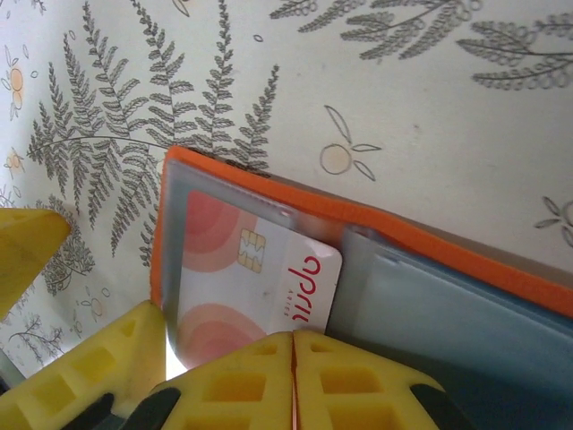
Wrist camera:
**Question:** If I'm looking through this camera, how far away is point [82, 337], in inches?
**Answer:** 7.2 inches

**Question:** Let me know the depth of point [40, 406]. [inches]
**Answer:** 3.7 inches

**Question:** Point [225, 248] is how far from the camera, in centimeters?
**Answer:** 10.2 centimeters

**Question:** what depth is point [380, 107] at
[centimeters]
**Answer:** 8.2 centimeters

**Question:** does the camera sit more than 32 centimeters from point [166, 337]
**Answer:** No

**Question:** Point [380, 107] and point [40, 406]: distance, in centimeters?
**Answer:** 11.8 centimeters

